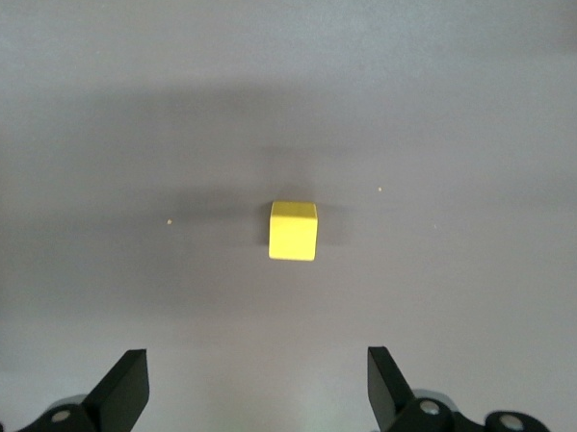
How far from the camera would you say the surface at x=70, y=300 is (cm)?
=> 49.1 centimetres
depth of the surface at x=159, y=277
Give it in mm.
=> 474 millimetres
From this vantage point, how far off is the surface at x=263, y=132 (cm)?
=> 40.2 centimetres
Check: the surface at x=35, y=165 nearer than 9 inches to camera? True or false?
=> False
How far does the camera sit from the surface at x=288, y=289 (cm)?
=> 47.6 centimetres
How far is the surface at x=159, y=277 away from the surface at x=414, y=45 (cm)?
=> 39.5 centimetres
